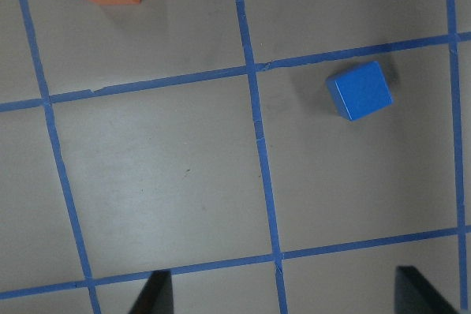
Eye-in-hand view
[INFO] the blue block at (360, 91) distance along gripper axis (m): 0.24
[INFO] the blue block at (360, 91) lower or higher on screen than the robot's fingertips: higher
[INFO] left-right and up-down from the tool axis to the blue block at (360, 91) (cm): 10 to the right, 9 up
